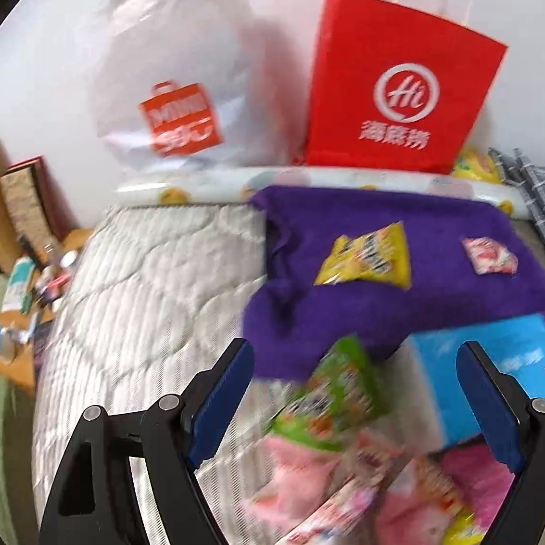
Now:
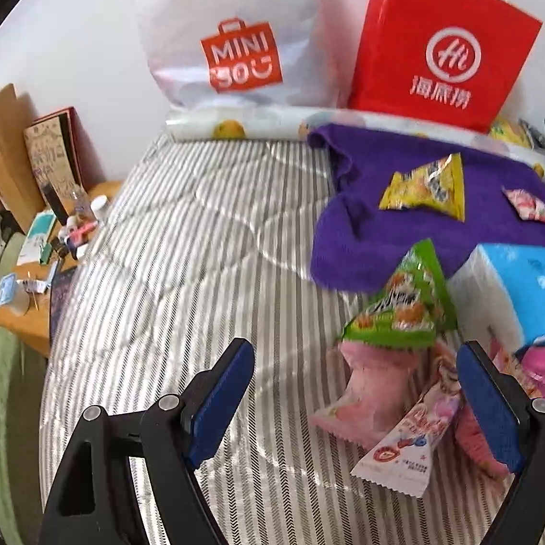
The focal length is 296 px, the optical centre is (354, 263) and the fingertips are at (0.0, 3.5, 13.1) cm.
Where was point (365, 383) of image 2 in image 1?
[283, 478]
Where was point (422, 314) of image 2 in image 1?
[330, 424]
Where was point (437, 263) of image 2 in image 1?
[363, 356]
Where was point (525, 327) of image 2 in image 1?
[448, 427]
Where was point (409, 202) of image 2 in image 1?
[346, 277]
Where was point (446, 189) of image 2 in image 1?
[387, 259]
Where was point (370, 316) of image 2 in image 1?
[291, 414]
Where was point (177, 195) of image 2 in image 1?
[127, 273]
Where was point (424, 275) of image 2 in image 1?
[341, 379]
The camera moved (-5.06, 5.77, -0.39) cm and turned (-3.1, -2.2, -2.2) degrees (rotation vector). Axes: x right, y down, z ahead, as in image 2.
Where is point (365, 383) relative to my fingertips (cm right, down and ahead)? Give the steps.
In image 1: (283, 478)
Lens distortion: too large to triangulate
Depth ≈ 16.1 cm
Right of the camera ≈ 0.6 cm
Down from the camera ≈ 6.9 cm
Offset = (right, down, depth) - fingertips = (0.6, 6.9, 16.1) - (0.0, 3.5, 13.1) = (0.6, 3.4, 3.0) cm
If I closed now, would that point be between the fingertips? no
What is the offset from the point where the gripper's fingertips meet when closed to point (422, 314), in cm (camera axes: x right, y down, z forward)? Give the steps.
In image 1: (330, 424)
Lens distortion: too large to triangulate
Depth ≈ 16.6 cm
Right of the camera ≈ 3.9 cm
Down from the camera ≈ 3.0 cm
Offset = (right, down, depth) - fingertips = (3.9, 3.0, 16.6) - (0.0, 3.5, 13.1) = (3.9, -0.5, 3.5) cm
If I closed now, would that point be between the fingertips? no
